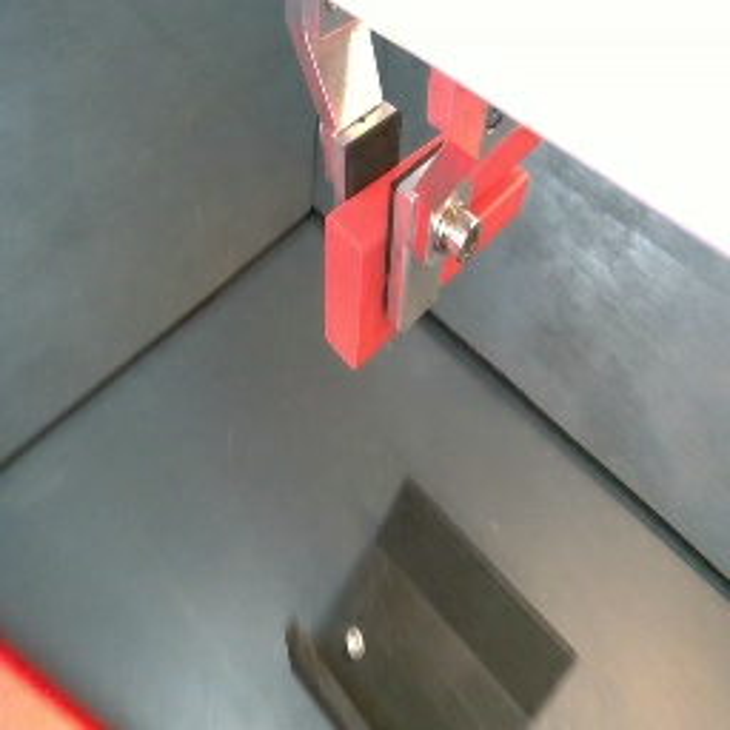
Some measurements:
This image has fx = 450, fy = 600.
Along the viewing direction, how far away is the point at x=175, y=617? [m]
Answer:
0.270 meters
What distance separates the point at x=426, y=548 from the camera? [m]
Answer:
0.278 meters
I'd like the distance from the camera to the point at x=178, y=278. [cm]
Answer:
35.9 centimeters
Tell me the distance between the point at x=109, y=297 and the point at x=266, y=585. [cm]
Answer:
19.6 centimeters
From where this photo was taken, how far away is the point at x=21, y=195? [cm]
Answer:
29.5 centimeters
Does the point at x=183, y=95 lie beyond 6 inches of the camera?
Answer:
Yes
